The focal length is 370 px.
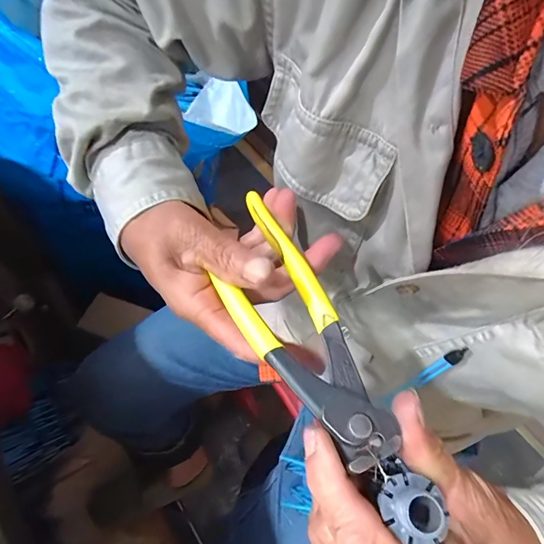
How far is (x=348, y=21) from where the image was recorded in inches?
6.68

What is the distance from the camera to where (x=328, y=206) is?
22.9 cm

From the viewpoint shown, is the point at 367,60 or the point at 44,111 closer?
the point at 367,60

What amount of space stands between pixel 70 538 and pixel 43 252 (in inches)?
24.84

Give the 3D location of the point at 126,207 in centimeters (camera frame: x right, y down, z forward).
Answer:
(-8.4, -3.7, 21.3)

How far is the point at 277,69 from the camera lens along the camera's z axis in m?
0.228

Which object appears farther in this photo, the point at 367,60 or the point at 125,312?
the point at 125,312

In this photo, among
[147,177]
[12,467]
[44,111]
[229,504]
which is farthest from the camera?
[229,504]

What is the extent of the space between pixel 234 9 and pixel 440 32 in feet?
0.421

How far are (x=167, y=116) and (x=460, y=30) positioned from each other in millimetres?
180

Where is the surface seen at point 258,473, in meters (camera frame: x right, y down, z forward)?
(-0.020, 0.296, 0.541)

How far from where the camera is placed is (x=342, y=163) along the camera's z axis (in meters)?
0.214

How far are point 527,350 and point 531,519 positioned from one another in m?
0.076

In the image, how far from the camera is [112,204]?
217mm

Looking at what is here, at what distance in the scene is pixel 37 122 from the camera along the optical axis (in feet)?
1.503

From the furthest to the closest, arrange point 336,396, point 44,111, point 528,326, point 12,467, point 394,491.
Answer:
point 12,467 → point 44,111 → point 528,326 → point 336,396 → point 394,491

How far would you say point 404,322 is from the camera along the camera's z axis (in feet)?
0.839

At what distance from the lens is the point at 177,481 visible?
27.84 inches

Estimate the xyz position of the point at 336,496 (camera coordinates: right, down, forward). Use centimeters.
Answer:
(2.4, 8.4, 13.7)

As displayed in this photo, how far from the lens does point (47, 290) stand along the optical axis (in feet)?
2.900

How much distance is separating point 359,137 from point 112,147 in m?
0.151

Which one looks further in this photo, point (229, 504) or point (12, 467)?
point (229, 504)

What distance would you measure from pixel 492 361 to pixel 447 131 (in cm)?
13.3
